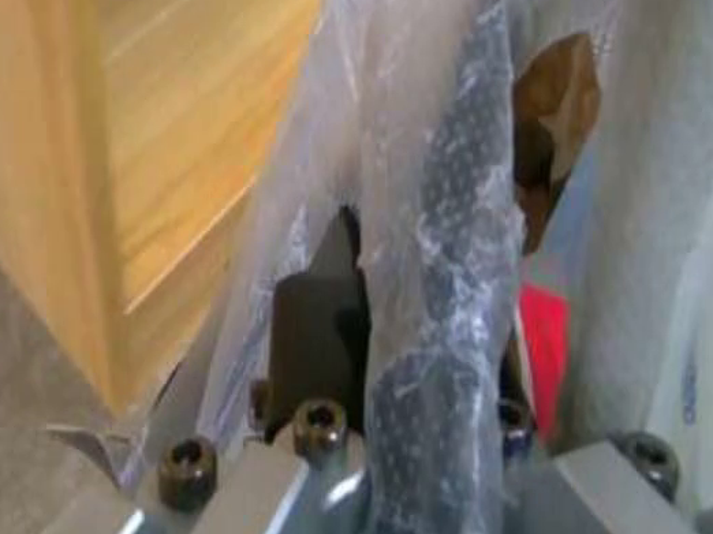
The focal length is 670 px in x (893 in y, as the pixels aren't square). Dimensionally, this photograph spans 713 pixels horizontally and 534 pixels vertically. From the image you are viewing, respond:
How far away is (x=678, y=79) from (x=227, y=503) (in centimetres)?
7.3

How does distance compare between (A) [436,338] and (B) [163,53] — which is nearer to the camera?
(A) [436,338]

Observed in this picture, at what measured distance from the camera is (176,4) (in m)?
0.489

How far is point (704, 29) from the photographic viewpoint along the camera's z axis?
0.091m

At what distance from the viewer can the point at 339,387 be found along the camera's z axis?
4.36 inches

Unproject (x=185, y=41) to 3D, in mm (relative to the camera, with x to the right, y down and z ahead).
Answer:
(-125, -123, 476)

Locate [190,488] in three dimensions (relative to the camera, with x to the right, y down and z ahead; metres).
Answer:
(-0.024, 0.024, 0.093)

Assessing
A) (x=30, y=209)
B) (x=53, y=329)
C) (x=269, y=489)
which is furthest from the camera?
(x=53, y=329)

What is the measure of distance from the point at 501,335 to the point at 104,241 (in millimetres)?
268

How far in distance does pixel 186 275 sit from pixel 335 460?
13.53 inches

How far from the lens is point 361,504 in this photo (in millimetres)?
99

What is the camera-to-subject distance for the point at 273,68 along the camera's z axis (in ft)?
1.584

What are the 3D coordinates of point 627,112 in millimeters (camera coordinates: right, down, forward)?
(38, -16, 97)

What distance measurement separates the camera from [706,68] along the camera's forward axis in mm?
92

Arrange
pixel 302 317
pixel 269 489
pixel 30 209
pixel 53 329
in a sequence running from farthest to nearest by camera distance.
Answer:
1. pixel 53 329
2. pixel 30 209
3. pixel 302 317
4. pixel 269 489

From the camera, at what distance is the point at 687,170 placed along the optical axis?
0.311 ft

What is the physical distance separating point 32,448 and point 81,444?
35 millimetres

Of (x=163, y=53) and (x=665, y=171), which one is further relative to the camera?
(x=163, y=53)

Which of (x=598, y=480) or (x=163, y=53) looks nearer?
(x=598, y=480)

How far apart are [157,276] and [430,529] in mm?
326

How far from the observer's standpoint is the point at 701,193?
0.316ft

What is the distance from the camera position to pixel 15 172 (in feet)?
1.140

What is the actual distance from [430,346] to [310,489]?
25 millimetres
